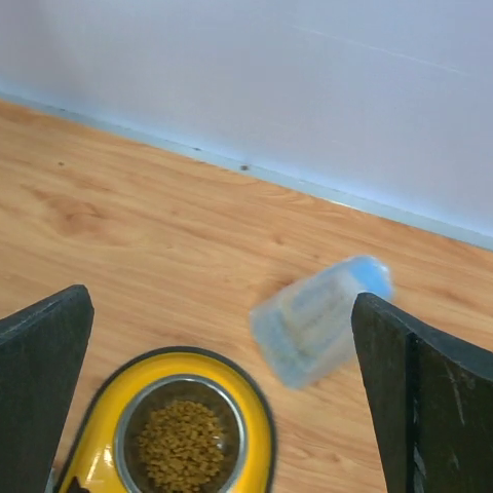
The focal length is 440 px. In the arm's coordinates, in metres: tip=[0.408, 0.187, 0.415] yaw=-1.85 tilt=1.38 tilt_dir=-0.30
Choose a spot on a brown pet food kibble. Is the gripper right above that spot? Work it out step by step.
Brown pet food kibble: pixel (182, 433)
Where the gripper would land: (203, 428)
Offset right in the picture ≈ -0.023 m
Offset up in the picture ≈ -0.006 m
Picture right, in the arm's axes = (cos(yaw), sin(yaw)) = (cos(-1.85), sin(-1.85)) = (-0.276, -0.961)
Picture up, in the arm's axes = (-sin(yaw), cos(yaw)) = (0.961, -0.276)
Move = offset right × picture right + offset up × picture up = -0.023 × (-0.276, -0.961) + (-0.006) × (0.961, -0.276) = (0.001, 0.024) m
Goal = tip + move = (0.408, 0.187) + (0.001, 0.024) = (0.409, 0.211) m
Length of the move = √(0.001² + 0.024²) = 0.024 m
Lined up (within 0.02 m)? 0.024 ≥ 0.02, so no
